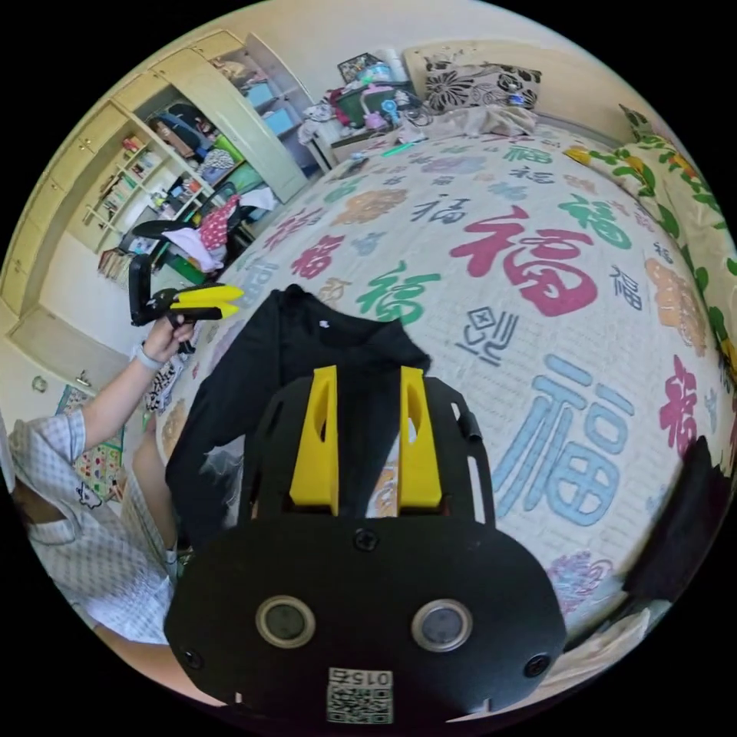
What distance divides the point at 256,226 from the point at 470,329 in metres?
2.25

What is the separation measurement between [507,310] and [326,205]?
55.7 cm

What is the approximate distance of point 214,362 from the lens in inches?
15.88

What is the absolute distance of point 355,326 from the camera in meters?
0.25

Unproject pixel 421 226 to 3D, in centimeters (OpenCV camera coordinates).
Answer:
(8.3, -23.0, 28.6)

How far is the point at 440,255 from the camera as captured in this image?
24.9 centimetres

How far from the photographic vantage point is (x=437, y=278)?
237mm

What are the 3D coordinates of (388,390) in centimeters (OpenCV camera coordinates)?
(1.9, 1.5, 20.4)

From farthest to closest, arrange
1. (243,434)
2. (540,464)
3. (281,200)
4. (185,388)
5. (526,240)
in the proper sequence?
(281,200) > (185,388) > (243,434) > (526,240) > (540,464)

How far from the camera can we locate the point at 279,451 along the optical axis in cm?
7.2

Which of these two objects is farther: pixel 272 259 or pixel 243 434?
pixel 272 259

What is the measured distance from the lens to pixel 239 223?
777 mm

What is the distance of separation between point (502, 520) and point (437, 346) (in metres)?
0.17

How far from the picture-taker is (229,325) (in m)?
0.43

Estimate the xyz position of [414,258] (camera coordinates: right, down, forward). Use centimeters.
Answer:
(6.2, -15.8, 26.5)

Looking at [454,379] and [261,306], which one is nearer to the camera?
[454,379]

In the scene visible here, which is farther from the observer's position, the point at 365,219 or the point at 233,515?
the point at 365,219

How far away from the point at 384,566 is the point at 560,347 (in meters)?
0.22

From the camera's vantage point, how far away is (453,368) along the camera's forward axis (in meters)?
0.20

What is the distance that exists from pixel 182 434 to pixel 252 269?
1.473ft

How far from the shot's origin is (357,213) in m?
0.38

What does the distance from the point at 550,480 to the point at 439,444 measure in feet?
0.48

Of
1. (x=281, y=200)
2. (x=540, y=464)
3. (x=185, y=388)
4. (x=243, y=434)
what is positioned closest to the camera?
(x=540, y=464)
